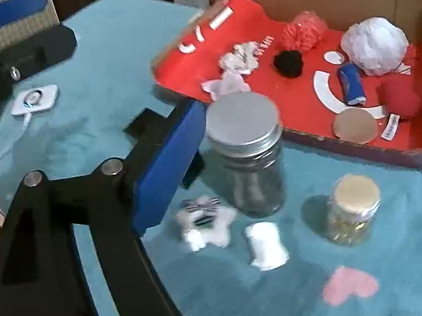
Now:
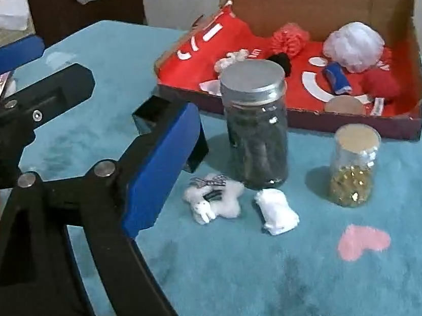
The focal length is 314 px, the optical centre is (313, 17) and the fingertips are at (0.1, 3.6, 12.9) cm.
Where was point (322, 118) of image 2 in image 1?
[327, 142]
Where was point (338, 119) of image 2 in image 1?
[345, 147]
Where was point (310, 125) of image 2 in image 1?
[314, 144]
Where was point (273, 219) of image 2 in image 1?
[261, 258]
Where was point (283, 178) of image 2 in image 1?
[278, 206]
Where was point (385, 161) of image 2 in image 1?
[390, 195]
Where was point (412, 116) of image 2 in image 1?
out of view
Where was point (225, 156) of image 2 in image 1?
[221, 173]
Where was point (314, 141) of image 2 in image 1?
[317, 163]
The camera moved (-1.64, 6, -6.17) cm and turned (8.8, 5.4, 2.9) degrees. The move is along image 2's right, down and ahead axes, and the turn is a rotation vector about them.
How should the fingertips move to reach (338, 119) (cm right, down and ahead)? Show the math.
Match in image 1: (345, 147)
Lens distortion: large, but it mostly cancels out here
Without the rotation = (345, 147) rotated by (-8.8, -5.4, -2.9) degrees = (325, 206)
Parallax in y = 206 - 119 = 87 px
Pixels from centre = 206 - 17 = 189 px
Depth = (focal length * move down - pixels from centre * move ahead) / parallax = (314 * 6 - 189 * (-6.17)) / 87 = (1884 - (-1166.13)) / 87 = 3050.13 / 87 = 35.1 cm
Right of the camera ≈ 2.9 cm
Down from the camera ≈ 11.8 cm
From the fingertips = (right, down, depth) - fingertips = (2.9, 11.8, 35.1) - (0.1, 3.6, 12.9) = (2.8, 8.2, 22.2) cm
Between the fingers? no
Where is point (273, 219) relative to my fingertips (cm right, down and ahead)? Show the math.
Match in image 1: (261, 258)
Lens distortion: too large to triangulate
Estimated depth ≈ 22.8 cm
Right of the camera ≈ -3.5 cm
Down from the camera ≈ 17.5 cm
From the fingertips = (right, down, depth) - fingertips = (-3.5, 17.5, 22.8) - (0.1, 3.6, 12.9) = (-3.6, 13.9, 9.9) cm
Between the fingers? no
